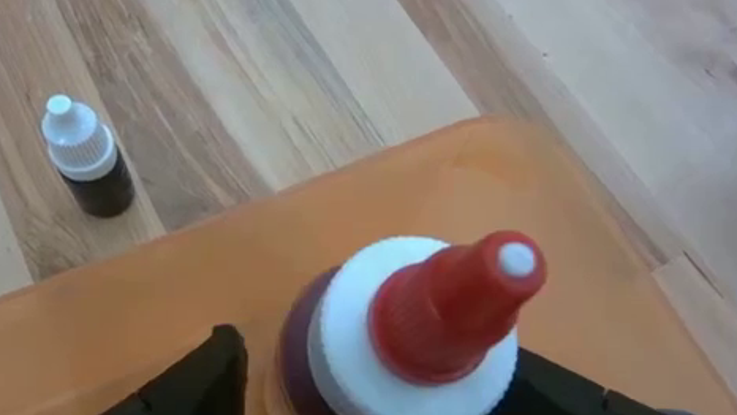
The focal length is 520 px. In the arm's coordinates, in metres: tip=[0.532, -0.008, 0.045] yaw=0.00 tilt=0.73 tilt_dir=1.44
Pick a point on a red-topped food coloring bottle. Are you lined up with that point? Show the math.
Red-topped food coloring bottle: pixel (405, 349)
Spot straight below the gripper: (354, 345)
Error right in the image ≈ -0.004 m
Error up in the image ≈ -0.010 m
Image right, in the arm's axes = (cos(yaw), sin(yaw)) = (cos(0.00), sin(0.00)) = (1.000, 0.000)
Image up, in the arm's axes = (-sin(yaw), cos(yaw)) = (0.000, 1.000)
Move = error right × image right + error up × image up = -0.004 × (1.000, 0.000) + (-0.010) × (0.000, 1.000) = (-0.004, -0.010) m
Target = tip + move = (0.532, -0.008) + (-0.004, -0.010) = (0.528, -0.018) m
Distance to move = √((-0.004)² + (-0.010)²) = 0.011 m
Lined up (within 0.02 m)? 0.011 < 0.02, so yes
